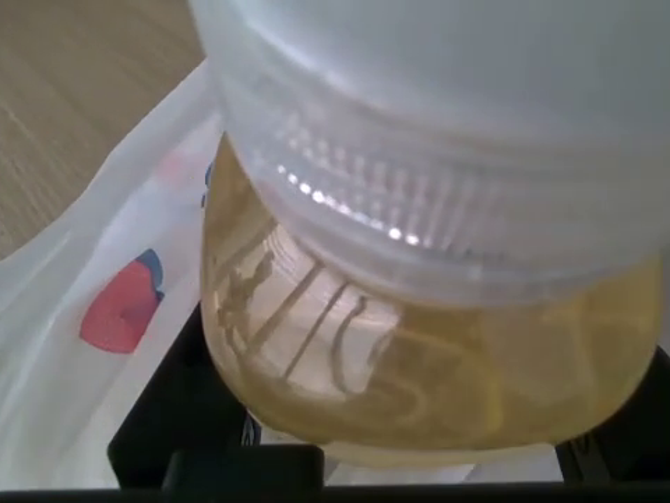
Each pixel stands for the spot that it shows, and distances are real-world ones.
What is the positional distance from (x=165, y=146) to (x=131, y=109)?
45mm

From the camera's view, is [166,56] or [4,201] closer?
[4,201]

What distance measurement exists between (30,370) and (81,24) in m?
0.278

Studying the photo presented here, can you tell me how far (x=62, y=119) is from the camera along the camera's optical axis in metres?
0.306

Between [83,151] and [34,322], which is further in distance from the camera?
[83,151]

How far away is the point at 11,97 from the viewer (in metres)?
0.323

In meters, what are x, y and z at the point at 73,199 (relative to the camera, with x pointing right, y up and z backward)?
(-0.154, 0.031, -0.271)

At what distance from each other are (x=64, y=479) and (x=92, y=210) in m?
0.143

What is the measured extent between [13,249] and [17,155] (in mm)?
74

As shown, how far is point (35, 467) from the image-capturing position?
0.196 meters

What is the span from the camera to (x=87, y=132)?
29.8 centimetres

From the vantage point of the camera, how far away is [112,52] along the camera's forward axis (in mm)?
338

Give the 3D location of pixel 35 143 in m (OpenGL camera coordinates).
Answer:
(-0.193, 0.070, -0.298)

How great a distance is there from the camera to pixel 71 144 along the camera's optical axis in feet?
0.964

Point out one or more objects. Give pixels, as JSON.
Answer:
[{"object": "bottle", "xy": [434, 308]}]

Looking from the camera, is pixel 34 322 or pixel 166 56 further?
pixel 166 56

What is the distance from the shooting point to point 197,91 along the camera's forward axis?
30.9 cm

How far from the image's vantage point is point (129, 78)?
32.1 centimetres
